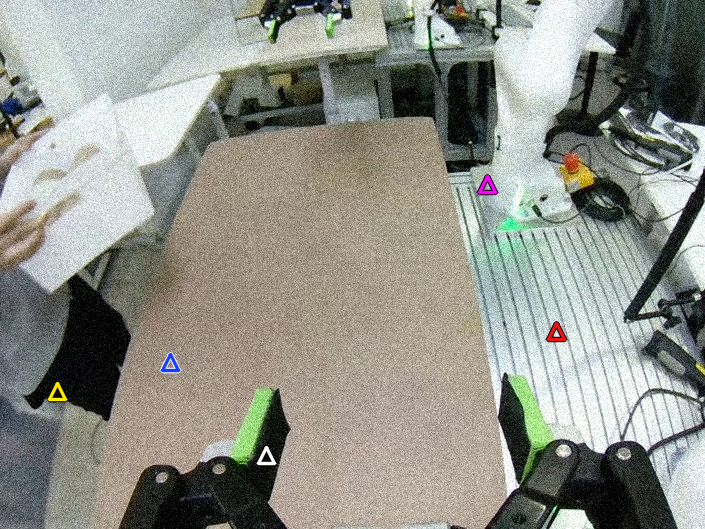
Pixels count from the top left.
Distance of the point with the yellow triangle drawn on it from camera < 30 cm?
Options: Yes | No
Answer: No
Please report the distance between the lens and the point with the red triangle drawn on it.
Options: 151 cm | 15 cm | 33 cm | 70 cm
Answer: 70 cm
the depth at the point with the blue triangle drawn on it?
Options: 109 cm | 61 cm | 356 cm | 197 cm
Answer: 61 cm
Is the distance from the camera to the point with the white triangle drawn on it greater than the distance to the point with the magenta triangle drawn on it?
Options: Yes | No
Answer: No
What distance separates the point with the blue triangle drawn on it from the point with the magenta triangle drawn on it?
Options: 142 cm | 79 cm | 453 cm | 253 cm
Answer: 79 cm
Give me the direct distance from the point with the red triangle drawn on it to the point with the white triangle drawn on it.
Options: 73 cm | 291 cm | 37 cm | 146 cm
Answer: 73 cm
